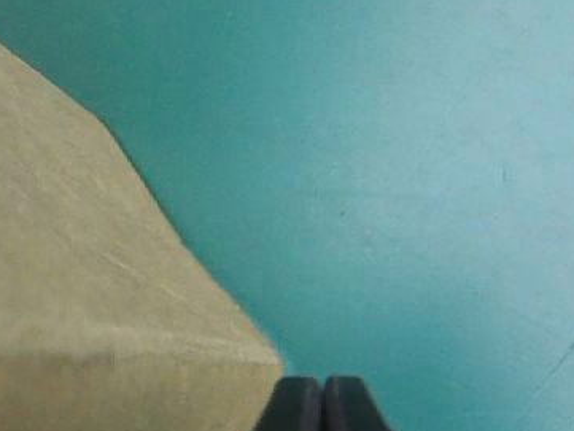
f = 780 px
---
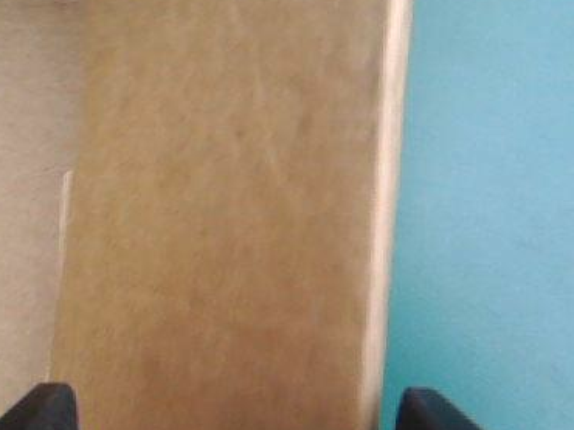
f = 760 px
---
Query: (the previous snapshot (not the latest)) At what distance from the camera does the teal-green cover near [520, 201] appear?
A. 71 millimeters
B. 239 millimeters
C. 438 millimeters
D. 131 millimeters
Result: B
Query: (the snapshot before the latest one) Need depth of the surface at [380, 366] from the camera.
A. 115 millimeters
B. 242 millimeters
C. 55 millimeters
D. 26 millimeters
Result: B
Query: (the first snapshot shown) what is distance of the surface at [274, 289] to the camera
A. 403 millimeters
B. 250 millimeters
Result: B
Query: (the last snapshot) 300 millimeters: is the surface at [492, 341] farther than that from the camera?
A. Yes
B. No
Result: B
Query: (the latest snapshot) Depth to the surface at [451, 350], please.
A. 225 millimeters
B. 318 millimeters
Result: A
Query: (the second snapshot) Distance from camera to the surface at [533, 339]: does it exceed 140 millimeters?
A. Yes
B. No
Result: A
